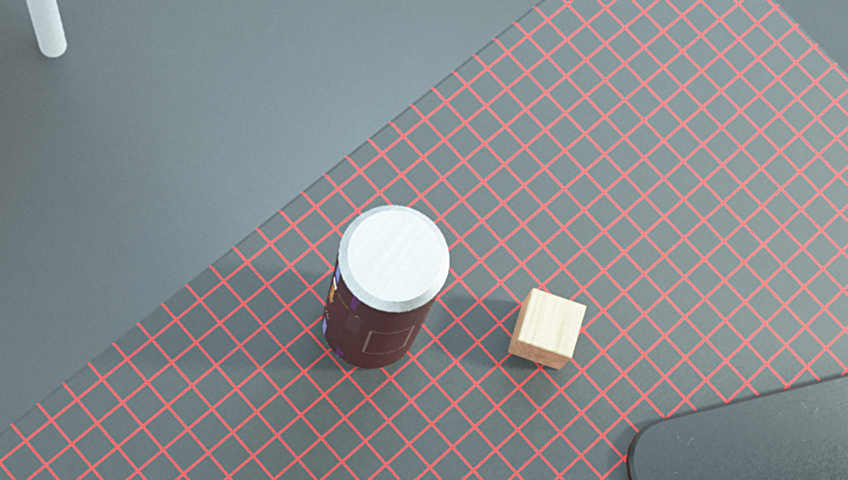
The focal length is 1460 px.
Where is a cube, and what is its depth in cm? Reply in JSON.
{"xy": [546, 329], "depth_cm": 80.1}
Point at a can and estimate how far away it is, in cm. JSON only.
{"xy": [383, 285], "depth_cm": 68.9}
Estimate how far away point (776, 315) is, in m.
0.85
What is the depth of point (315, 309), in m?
0.82
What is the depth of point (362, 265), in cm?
69.1
